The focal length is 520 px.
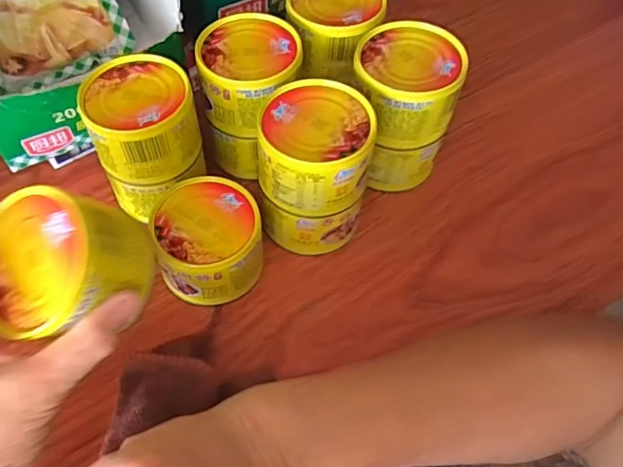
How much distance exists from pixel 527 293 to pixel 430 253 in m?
0.07

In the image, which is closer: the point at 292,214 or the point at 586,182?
the point at 292,214

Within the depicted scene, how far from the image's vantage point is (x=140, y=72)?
33.9cm

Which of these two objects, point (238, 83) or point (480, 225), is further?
point (480, 225)

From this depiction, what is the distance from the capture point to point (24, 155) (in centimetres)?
37.3

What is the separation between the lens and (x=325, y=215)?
0.34 metres

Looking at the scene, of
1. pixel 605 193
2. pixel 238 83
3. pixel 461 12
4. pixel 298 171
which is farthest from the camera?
pixel 461 12

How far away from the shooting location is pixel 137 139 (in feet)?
1.03

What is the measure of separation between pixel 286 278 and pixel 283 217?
45mm

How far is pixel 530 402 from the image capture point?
0.890 feet

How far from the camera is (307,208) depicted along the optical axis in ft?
1.09

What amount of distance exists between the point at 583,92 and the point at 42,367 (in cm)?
51.4

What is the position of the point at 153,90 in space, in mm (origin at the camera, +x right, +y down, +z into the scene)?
(-103, -92, 330)

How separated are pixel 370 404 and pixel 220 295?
129 mm

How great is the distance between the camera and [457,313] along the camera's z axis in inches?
14.06

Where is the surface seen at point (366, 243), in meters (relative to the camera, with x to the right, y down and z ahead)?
(0.038, 0.007, 0.387)

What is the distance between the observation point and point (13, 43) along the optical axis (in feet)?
1.35

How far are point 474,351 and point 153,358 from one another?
0.582 feet

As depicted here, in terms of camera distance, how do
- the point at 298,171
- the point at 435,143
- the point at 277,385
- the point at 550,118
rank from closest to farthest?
the point at 277,385, the point at 298,171, the point at 435,143, the point at 550,118

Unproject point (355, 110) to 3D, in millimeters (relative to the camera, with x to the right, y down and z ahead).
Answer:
(26, -76, 329)

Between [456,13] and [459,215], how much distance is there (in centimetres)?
27.9

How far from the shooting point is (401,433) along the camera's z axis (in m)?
0.25
